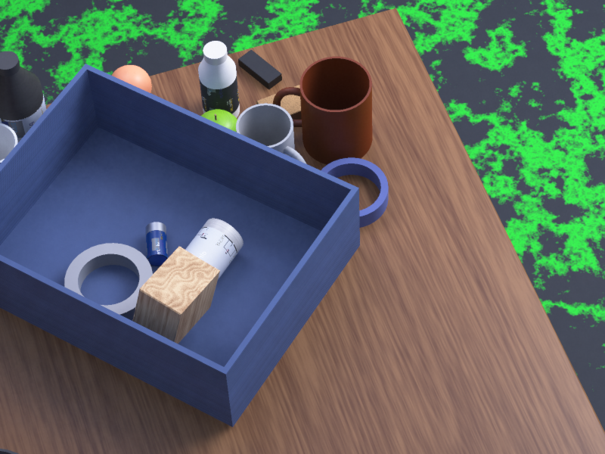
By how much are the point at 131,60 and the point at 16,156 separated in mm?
1126

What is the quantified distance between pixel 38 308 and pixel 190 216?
24.4 cm

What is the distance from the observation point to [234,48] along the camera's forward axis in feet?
11.416

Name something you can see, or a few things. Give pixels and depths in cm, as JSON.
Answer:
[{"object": "bottle", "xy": [218, 79], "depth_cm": 245.9}]

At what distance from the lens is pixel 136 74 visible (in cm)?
251.4

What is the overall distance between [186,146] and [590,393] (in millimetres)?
919

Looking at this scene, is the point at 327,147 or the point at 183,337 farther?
the point at 327,147

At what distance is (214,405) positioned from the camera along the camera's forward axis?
2248 mm

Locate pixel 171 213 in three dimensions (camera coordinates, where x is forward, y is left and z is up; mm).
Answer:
(2445, 167, 18)

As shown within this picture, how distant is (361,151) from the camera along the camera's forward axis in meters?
2.478

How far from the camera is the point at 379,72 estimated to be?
257.3 cm

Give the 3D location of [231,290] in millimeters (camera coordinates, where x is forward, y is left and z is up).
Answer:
(2374, 88, -78)

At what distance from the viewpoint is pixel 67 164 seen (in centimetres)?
249.6

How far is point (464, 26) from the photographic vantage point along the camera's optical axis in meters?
3.490

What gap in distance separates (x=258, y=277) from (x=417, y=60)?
406 millimetres

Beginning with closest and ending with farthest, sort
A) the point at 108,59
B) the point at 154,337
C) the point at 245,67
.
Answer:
the point at 154,337
the point at 245,67
the point at 108,59

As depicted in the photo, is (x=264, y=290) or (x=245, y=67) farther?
(x=245, y=67)

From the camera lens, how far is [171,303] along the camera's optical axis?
7.284 ft
